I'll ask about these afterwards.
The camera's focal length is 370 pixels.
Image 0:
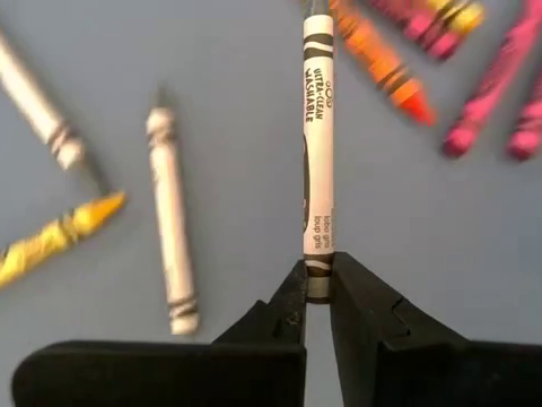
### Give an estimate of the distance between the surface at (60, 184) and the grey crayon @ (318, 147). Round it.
About 10 cm apart.

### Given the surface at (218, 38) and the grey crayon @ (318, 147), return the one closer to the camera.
The grey crayon @ (318, 147) is closer.

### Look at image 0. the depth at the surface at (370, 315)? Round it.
7 cm, roughly.

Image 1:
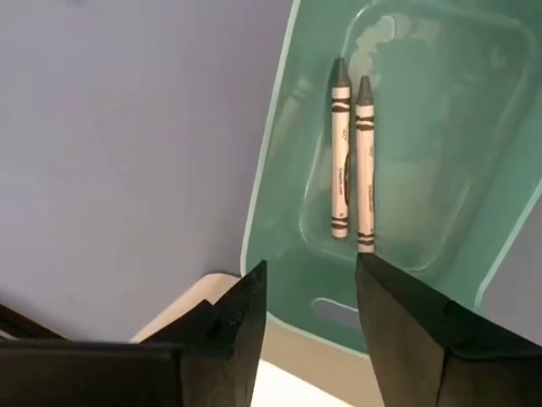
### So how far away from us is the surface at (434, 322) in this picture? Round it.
I'd say 7 cm.

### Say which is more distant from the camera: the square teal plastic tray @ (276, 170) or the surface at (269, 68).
That's the surface at (269, 68).

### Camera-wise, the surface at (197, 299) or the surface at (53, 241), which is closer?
The surface at (197, 299) is closest.

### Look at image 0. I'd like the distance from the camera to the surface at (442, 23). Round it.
Estimated at 14 cm.

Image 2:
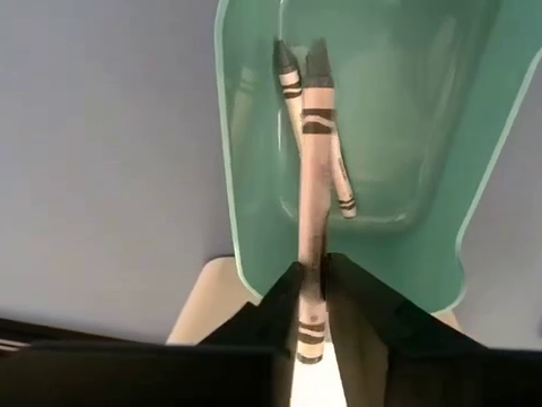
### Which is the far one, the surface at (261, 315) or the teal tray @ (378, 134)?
The teal tray @ (378, 134) is the more distant one.

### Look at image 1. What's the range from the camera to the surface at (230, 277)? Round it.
Estimated at 24 cm.

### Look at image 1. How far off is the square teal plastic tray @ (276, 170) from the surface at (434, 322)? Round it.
They're about 10 cm apart.

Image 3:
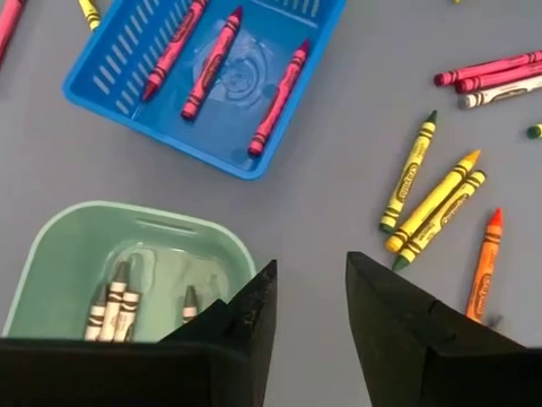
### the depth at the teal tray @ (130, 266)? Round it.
Roughly 22 cm from the viewpoint.

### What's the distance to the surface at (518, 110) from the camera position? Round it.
Depth: 26 cm.

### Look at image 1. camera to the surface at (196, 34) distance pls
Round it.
Somewhere near 19 cm.

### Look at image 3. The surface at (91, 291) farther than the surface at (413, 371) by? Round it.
It's 15 cm farther away.

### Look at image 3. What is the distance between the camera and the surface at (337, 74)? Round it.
Estimated at 26 cm.

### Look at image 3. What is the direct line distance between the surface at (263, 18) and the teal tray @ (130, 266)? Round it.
approx 19 cm

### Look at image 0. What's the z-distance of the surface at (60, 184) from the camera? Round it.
The depth is 13 cm.

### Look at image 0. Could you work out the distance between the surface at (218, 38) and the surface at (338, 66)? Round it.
Straight line: 5 cm.

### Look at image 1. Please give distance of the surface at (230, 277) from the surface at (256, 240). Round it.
Looks like 8 cm.

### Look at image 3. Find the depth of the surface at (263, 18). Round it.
Roughly 26 cm from the viewpoint.

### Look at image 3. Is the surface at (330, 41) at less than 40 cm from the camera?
yes

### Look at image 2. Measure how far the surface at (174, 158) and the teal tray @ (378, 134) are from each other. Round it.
I get 11 cm.

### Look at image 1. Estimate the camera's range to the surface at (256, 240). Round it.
Somewhere near 16 cm.

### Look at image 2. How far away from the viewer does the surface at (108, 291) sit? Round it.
31 cm, roughly.

